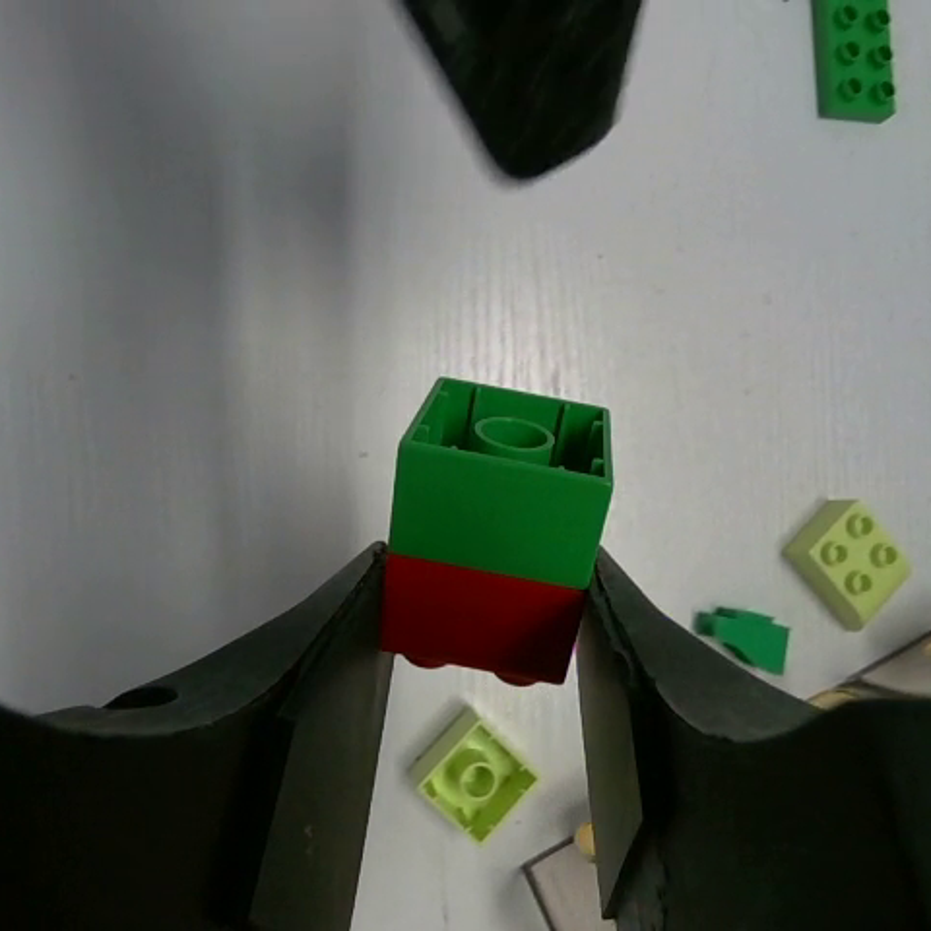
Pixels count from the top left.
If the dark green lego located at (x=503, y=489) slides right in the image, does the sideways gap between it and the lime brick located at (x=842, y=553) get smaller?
yes

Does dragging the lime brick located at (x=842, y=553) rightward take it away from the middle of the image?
yes

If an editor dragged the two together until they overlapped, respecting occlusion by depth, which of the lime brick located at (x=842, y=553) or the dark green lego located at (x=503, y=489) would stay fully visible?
the dark green lego

